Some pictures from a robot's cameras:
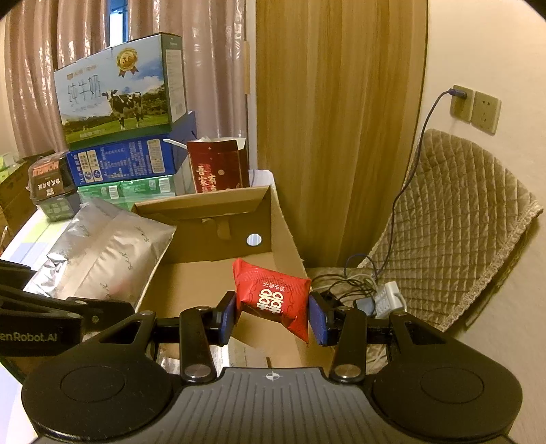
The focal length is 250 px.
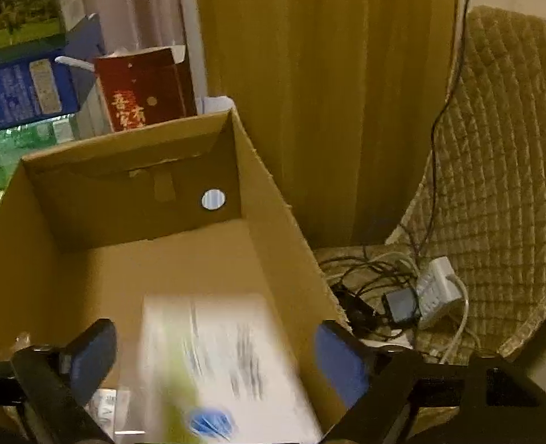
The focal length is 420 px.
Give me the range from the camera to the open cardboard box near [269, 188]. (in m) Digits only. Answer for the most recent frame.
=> 0.305
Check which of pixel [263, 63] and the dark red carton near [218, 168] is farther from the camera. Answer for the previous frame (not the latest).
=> pixel [263, 63]
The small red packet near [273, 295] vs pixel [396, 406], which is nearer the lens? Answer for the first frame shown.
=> pixel [396, 406]
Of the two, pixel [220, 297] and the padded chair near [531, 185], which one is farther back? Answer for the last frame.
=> padded chair near [531, 185]
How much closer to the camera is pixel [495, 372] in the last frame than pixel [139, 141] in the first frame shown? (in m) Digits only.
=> 0.358
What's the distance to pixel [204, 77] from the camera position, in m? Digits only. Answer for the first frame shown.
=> 1.189
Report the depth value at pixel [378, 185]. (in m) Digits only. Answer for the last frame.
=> 0.949
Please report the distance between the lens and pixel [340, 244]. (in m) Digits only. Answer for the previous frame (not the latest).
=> 0.935
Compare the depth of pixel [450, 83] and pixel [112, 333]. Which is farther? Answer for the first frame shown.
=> pixel [450, 83]
